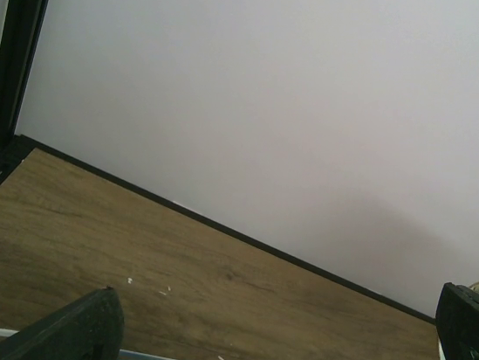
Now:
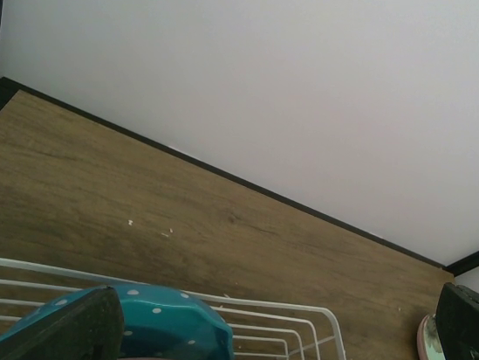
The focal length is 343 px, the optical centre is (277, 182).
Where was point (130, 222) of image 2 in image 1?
[129, 280]
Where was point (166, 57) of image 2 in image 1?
[174, 121]
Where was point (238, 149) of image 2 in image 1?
[239, 206]
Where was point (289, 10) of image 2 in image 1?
[291, 85]
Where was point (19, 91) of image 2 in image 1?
[35, 149]
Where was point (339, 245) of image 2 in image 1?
[337, 303]
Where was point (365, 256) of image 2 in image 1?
[362, 314]
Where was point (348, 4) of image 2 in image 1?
[346, 81]
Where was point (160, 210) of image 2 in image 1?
[159, 267]
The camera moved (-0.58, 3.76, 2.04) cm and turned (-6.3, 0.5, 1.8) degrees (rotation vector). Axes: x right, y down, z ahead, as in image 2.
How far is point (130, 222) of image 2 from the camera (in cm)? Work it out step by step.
Same point in image 1: (129, 280)
Lens distortion: small
Corrected for the turn = (129, 280) rotated by (6.3, -0.5, -1.8) degrees = (132, 245)
Disparity in y = 245 − 222 = 23 px
Pixels from centre = 245 − 182 = 63 px
Depth = (focal length × move down − pixels from centre × move ahead) / disparity = (343 × 3.76 − 63 × 2.04) / 23 = (1289.68 − 128.52) / 23 = 1161.16 / 23 = 50.5 cm
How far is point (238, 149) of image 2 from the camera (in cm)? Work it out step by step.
Same point in image 1: (239, 206)
Lens distortion: small
Corrected for the turn = (239, 206) rotated by (6.3, -0.5, -1.8) degrees = (236, 169)
Disparity in y = 169 − 149 = 20 px
Pixels from centre = 169 − 182 = -13 px
Depth = (focal length × move down − pixels from centre × move ahead) / disparity = (343 × 3.76 − (-13) × 2.04) / 20 = (1289.68 − (-26.52)) / 20 = 1316.2 / 20 = 65.8 cm
